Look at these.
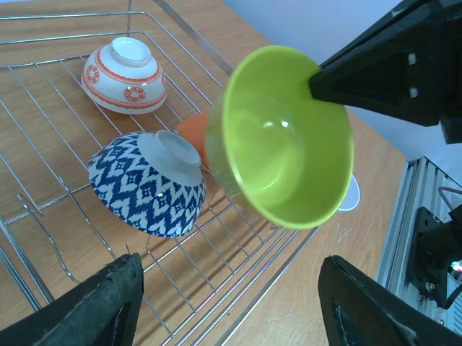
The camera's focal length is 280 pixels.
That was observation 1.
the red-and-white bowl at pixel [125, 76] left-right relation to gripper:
left
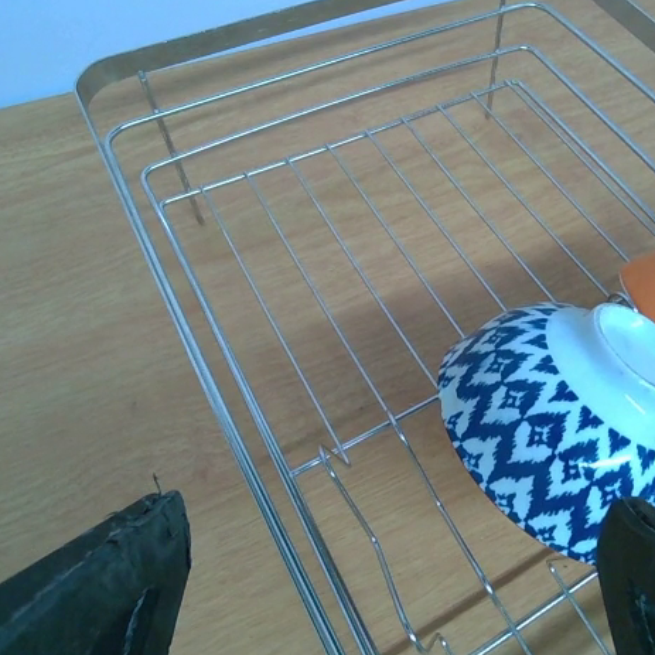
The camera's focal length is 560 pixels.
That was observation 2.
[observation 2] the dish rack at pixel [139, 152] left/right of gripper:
left
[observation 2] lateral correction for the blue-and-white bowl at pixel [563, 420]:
right
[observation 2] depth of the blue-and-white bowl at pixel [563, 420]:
18.6 centimeters
